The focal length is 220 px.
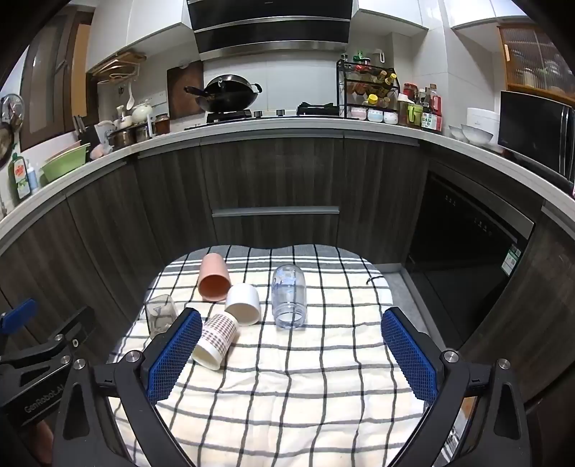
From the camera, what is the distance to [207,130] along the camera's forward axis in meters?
0.750

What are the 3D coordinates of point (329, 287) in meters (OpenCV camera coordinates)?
(0.088, 0.092, 0.492)

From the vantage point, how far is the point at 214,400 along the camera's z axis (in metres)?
0.273

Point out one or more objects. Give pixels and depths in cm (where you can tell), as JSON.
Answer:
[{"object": "plain white cup", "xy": [243, 299], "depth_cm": 38.4}, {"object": "pink cup", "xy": [214, 277]}, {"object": "square clear glass", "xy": [161, 314]}, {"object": "clear printed glass", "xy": [289, 296]}, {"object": "checked cloth", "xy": [306, 377], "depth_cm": 31.4}, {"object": "dotted white cup", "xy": [216, 340], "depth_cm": 31.8}]

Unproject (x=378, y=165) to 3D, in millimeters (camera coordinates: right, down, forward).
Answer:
(378, -349, 855)

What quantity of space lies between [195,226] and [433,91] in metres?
1.352

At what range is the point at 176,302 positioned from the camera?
0.452 meters

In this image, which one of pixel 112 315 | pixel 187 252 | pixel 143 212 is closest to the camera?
pixel 112 315

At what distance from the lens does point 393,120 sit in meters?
0.954

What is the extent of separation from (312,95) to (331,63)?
264 millimetres

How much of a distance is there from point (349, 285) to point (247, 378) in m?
0.301

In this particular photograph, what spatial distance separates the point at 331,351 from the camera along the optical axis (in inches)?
13.98

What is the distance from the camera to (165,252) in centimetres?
111.2

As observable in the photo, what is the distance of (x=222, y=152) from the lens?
0.828 metres

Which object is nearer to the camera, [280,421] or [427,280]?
[280,421]

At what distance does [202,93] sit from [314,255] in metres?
0.838

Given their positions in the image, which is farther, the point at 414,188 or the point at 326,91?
the point at 326,91

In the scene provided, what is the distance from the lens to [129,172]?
0.798 metres
